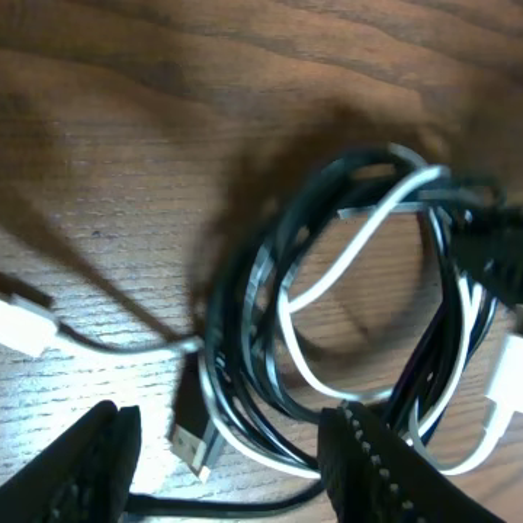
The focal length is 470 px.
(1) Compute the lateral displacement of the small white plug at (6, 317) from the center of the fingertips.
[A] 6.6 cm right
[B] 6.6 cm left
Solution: B
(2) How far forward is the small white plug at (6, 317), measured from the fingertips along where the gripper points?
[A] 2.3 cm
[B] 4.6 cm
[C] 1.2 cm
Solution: B
